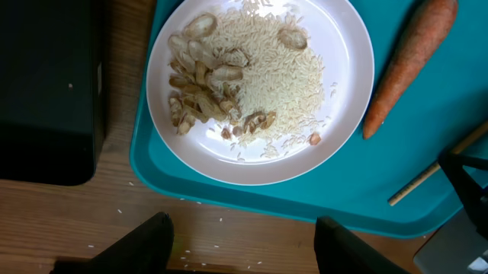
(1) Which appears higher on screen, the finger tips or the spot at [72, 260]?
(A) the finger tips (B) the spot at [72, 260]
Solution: (A)
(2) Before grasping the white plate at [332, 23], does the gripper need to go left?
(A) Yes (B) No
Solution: (B)
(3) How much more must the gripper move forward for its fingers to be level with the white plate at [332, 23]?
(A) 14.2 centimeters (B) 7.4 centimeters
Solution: (A)
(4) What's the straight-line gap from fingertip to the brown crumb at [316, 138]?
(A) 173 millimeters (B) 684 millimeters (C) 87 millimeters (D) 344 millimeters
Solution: (A)
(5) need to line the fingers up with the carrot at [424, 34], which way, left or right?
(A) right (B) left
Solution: (A)
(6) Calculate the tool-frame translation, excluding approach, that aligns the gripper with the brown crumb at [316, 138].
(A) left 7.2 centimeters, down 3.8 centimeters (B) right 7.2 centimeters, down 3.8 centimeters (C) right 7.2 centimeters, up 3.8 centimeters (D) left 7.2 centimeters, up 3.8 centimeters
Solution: (B)
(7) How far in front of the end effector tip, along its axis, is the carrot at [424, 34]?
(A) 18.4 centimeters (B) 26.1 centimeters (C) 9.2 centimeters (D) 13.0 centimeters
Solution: (D)
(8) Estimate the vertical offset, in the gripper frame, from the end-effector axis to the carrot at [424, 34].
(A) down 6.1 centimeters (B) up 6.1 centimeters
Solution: (B)
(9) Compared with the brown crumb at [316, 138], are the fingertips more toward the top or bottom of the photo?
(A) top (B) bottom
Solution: (B)
